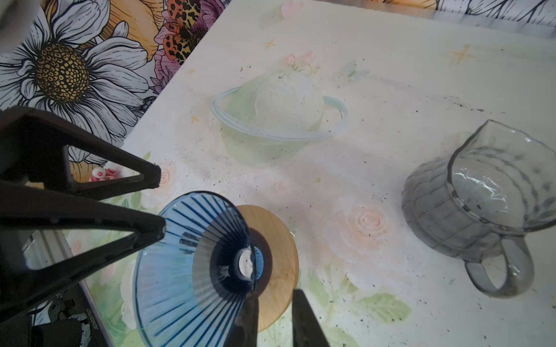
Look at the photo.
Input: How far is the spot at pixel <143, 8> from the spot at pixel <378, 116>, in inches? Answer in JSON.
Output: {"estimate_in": 21}
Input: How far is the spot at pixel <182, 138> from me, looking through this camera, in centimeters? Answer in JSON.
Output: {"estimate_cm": 43}
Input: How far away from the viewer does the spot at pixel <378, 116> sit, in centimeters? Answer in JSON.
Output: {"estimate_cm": 31}
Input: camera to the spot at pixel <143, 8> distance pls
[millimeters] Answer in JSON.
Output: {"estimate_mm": 466}
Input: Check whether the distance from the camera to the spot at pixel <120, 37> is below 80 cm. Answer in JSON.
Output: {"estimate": true}
